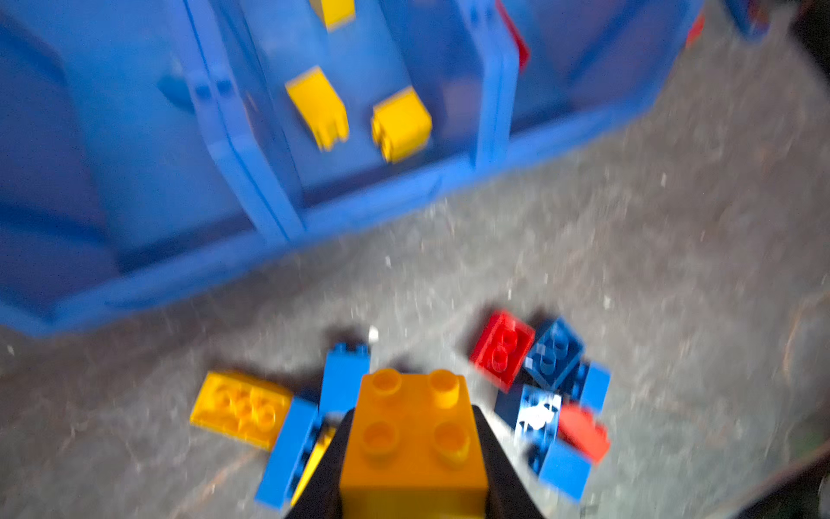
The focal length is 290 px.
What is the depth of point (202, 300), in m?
0.235
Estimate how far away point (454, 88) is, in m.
0.208
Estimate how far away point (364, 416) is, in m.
0.079
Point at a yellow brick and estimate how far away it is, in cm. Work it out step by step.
Location: (312, 94)
Edges: (304, 118), (339, 98)
Span in pixels = √((339 − 304)² + (118 − 98)²) = 40 px
Actual span ≈ 3.2 cm
Distance from the camera = focal length × actual span ÷ span in pixels = 290 × 3.2 ÷ 40 = 23.2 cm
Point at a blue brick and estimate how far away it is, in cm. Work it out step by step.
Location: (551, 359)
Edges: (532, 377), (572, 330)
Span in pixels = √((572 − 532)² + (377 − 330)²) = 62 px
Actual span ≈ 5.1 cm
Distance from the camera = focal length × actual span ÷ span in pixels = 290 × 5.1 ÷ 62 = 23.9 cm
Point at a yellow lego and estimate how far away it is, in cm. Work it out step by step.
Location: (413, 462)
Edges: (348, 443), (480, 443)
Span in pixels = 480 − 348 = 132 px
Actual span ≈ 3.3 cm
Distance from the camera = focal length × actual span ÷ span in pixels = 290 × 3.3 ÷ 132 = 7.2 cm
